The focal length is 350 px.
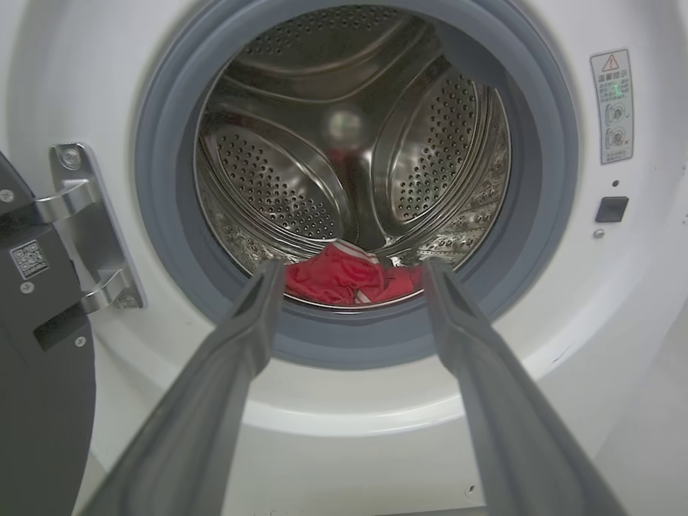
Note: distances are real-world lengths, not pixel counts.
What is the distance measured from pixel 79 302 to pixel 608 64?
40.9 cm

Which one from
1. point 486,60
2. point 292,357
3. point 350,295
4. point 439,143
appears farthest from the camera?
point 439,143

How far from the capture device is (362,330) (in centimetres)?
38.7

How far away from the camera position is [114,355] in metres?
0.326

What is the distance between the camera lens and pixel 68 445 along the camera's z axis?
0.264 meters

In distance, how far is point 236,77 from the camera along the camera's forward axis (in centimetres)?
56.0

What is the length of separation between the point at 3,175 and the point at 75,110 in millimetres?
64

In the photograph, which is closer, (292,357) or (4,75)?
(4,75)

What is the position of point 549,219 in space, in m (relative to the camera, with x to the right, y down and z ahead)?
(0.168, -0.031, 0.282)

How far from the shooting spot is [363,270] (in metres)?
0.500

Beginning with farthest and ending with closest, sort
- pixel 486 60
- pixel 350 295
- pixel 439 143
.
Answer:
pixel 439 143 > pixel 350 295 > pixel 486 60

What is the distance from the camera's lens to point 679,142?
23.7 centimetres

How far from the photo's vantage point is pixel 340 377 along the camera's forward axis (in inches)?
14.79

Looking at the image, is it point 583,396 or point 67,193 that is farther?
point 583,396

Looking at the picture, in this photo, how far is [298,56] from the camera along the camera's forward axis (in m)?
0.540

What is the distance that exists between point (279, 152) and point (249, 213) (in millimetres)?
130

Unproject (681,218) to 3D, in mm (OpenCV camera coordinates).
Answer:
(269, -31, 263)

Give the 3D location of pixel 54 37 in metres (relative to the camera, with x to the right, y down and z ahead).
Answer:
(-0.177, -0.135, 0.211)

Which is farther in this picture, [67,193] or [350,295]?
[350,295]

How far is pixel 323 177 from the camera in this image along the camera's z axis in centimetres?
64.8

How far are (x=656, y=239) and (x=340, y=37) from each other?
1.588ft

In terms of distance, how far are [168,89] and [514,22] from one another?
0.226 m

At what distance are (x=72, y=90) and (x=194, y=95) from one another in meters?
0.080
